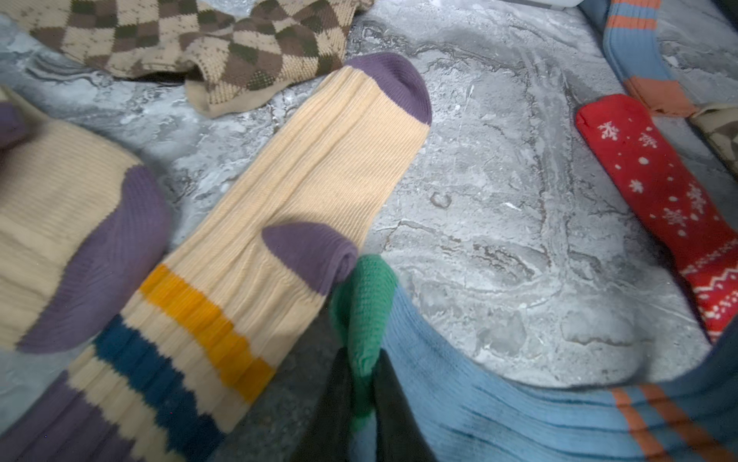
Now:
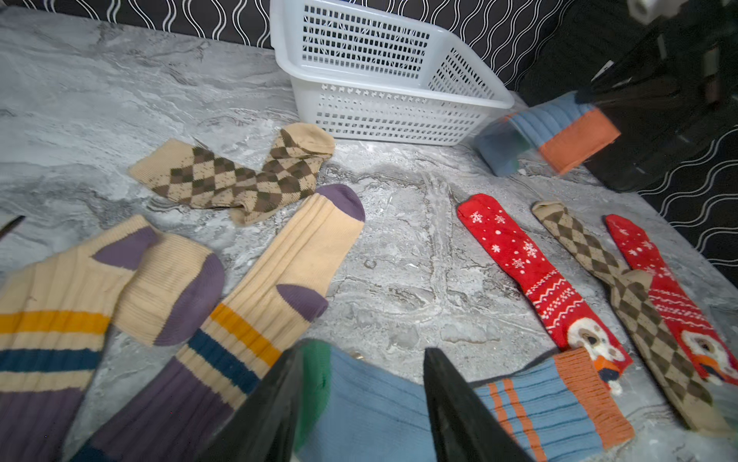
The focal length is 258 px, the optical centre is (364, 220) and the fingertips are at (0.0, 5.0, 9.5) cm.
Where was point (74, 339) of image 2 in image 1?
out of view
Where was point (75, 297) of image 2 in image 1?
out of view
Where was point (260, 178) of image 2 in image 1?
[242, 25]
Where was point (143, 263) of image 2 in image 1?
[5, 180]
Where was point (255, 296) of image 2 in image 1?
[229, 251]
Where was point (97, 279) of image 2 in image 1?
out of view
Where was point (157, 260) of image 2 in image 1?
[32, 173]
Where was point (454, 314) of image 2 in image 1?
[581, 294]
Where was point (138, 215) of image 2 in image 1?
[5, 84]
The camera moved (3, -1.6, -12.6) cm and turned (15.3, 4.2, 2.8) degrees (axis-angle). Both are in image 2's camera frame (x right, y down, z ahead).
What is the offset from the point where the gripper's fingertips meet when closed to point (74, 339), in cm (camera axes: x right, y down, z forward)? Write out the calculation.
In image 1: out of view, so can't triangulate
Depth by eye ~ 18.1 cm
Right of the camera ~ -20.4 cm
Down from the camera ~ 7.9 cm
From the fingertips = (right, down, depth) - fingertips = (-20.4, 7.9, 18.1) - (0.0, 5.0, 9.5) = (-20.4, 2.9, 8.6) cm
Between the fingers? no
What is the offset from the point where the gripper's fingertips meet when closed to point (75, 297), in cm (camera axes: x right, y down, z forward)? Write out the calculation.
In image 1: out of view, so can't triangulate
Depth by eye ~ 19.4 cm
Right of the camera ~ -21.8 cm
Down from the camera ~ 5.5 cm
From the fingertips = (right, down, depth) - fingertips = (-21.8, 5.5, 19.4) - (0.0, 5.0, 9.5) = (-21.8, 0.5, 9.9) cm
Between the fingers? no
